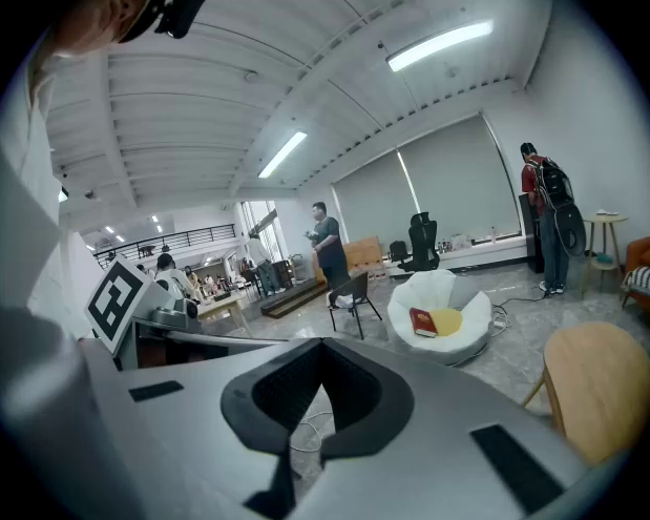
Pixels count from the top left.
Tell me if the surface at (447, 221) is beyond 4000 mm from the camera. No.
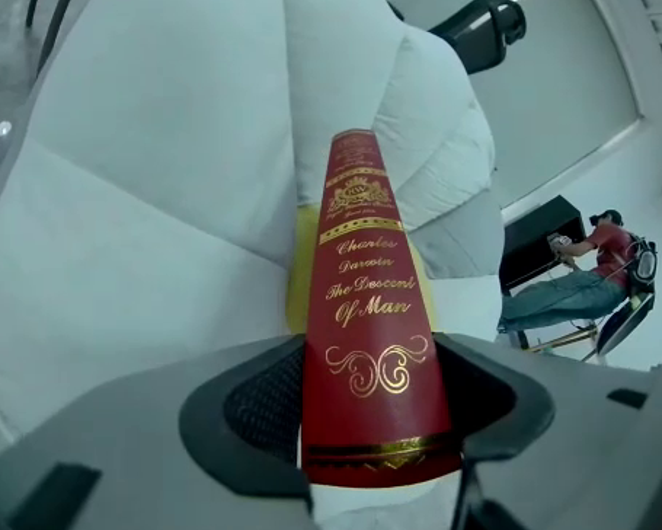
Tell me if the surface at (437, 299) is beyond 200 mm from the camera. Yes.
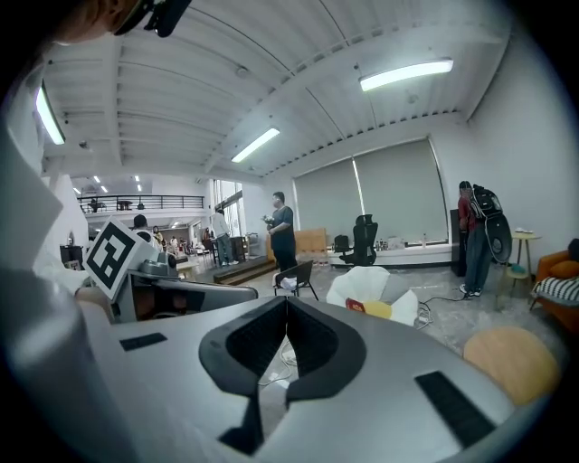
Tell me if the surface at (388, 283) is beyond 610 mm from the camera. Yes.
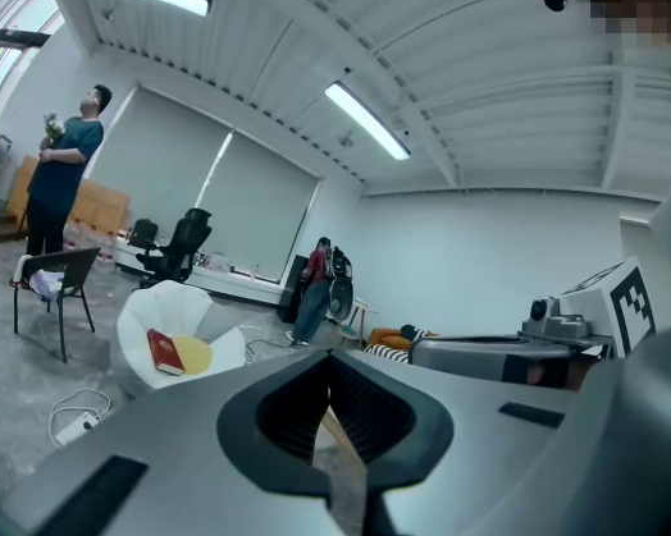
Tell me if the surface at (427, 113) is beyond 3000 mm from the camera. No.
